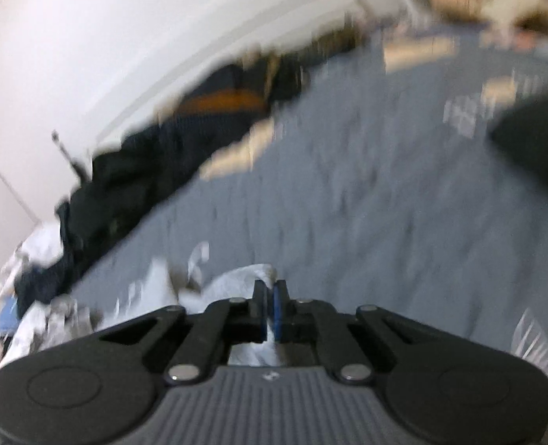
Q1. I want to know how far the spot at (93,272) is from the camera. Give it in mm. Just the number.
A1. 603

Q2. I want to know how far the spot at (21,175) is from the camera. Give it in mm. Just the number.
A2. 1724

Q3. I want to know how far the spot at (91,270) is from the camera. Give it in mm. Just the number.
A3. 618

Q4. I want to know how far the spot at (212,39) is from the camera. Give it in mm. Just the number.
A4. 1301

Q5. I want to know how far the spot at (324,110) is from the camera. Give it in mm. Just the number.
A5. 555

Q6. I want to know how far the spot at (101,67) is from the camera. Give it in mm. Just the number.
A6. 1354

